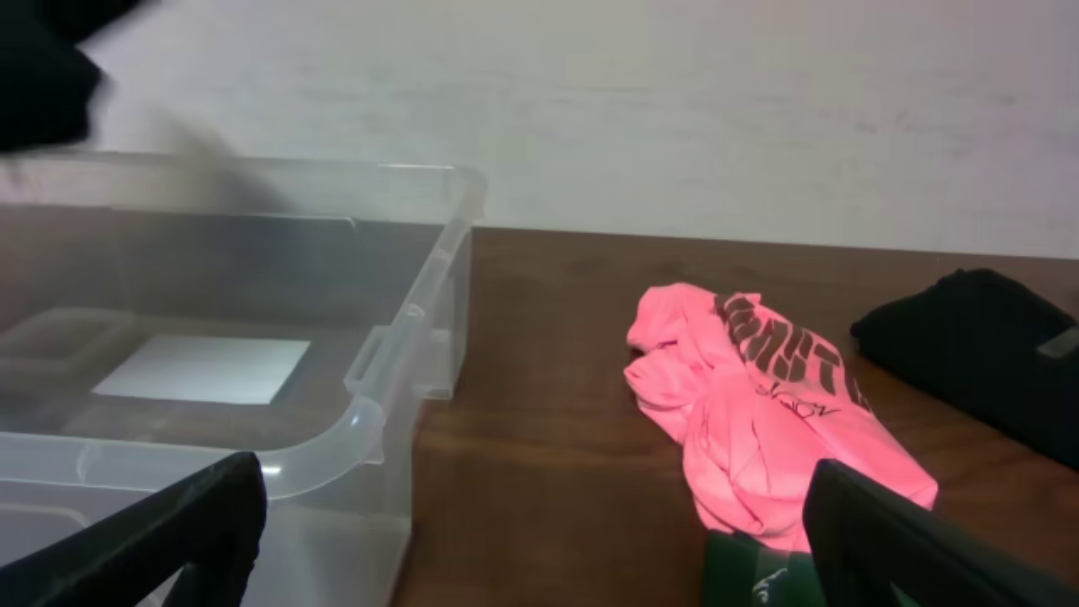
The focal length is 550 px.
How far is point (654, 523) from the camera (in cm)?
28.9
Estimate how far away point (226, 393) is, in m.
0.355
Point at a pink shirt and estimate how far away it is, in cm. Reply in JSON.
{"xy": [759, 405], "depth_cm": 30.7}
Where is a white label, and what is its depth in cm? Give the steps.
Position in the image: (204, 370)
Opposite edges: (119, 365), (290, 373)
Apparent size = sqrt((290 - 119)^2 + (373 - 365)^2) = 171 px
Real size ≈ 12.1 cm
Depth = focal length * real size / apparent size = 550 * 12.1 / 171 = 38.9 cm
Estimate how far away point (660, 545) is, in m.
0.277
